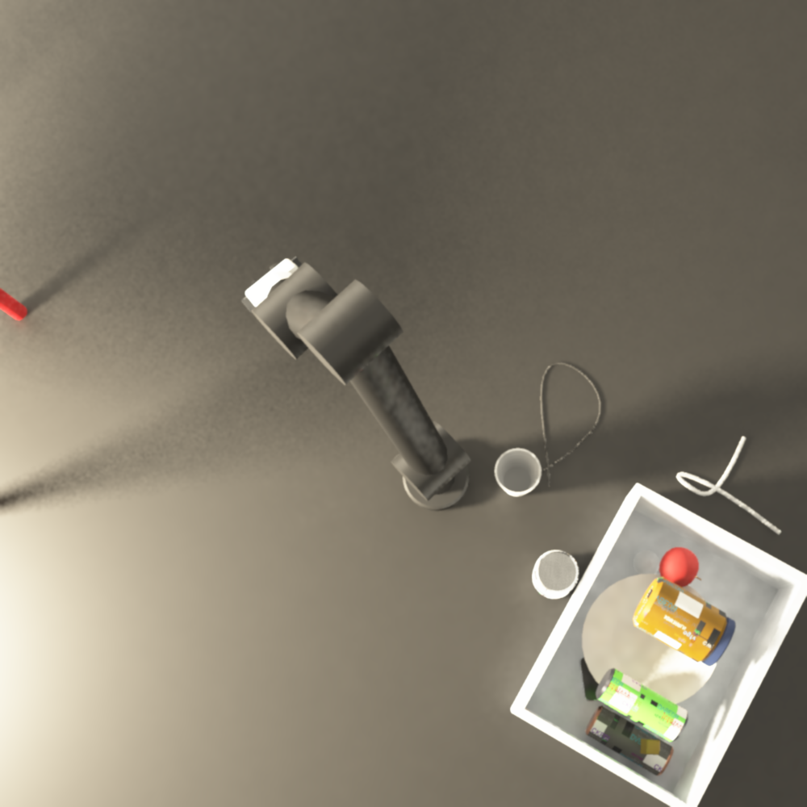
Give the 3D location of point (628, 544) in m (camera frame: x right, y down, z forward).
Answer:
(0.374, 0.235, 2.132)

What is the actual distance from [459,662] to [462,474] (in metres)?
0.312

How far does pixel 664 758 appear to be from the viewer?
2009 millimetres

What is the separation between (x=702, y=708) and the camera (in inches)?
81.51

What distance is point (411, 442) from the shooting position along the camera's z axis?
180.3 centimetres

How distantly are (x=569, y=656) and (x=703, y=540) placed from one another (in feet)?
0.953

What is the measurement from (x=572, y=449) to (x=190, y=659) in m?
0.736

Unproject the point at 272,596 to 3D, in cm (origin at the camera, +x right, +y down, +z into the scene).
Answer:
(-22.1, 32.6, 216.1)

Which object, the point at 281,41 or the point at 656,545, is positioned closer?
the point at 656,545

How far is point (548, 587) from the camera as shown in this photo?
1996 millimetres

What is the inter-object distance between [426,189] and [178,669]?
93.9 cm

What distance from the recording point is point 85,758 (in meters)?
2.130

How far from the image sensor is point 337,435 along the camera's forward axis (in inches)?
86.94

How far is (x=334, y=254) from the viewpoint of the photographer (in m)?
2.274

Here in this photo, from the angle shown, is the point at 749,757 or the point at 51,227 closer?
the point at 749,757

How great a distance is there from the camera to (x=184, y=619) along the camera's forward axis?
7.100 ft

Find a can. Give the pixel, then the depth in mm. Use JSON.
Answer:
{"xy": [642, 704], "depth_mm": 1911}
